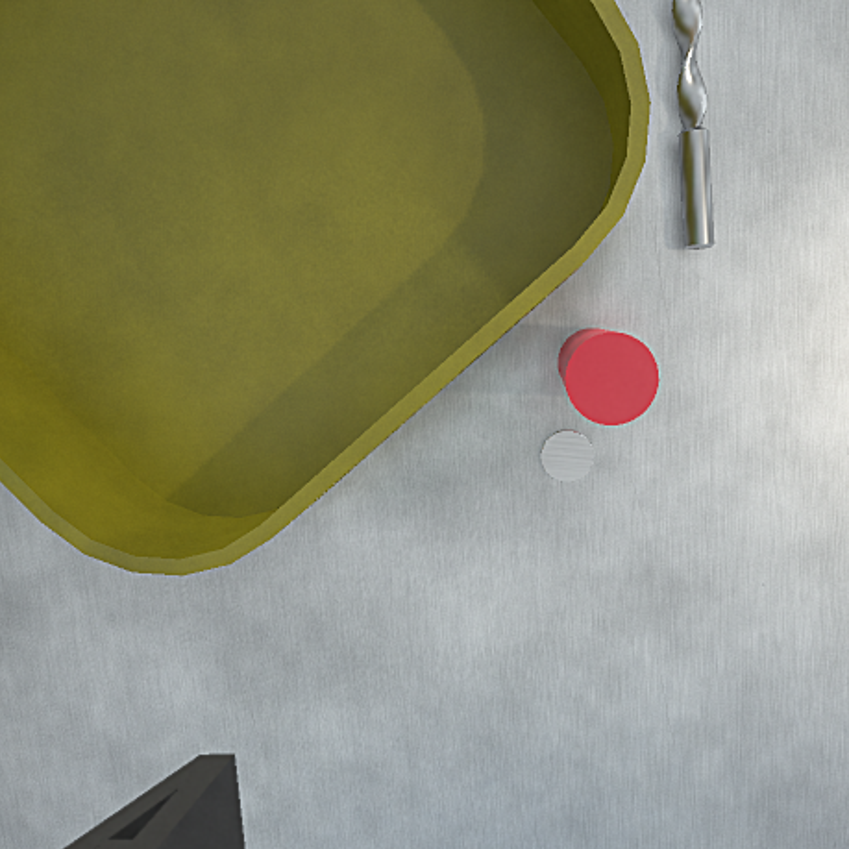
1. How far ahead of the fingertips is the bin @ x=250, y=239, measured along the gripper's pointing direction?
About 24.6 cm
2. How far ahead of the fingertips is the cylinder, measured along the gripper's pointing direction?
About 16.4 cm
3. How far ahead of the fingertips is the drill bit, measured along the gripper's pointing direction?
About 24.1 cm
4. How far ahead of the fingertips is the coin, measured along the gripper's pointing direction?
About 24.9 cm
